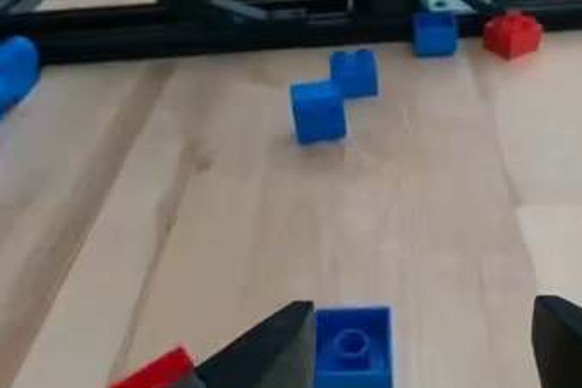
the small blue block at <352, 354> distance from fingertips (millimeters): 111
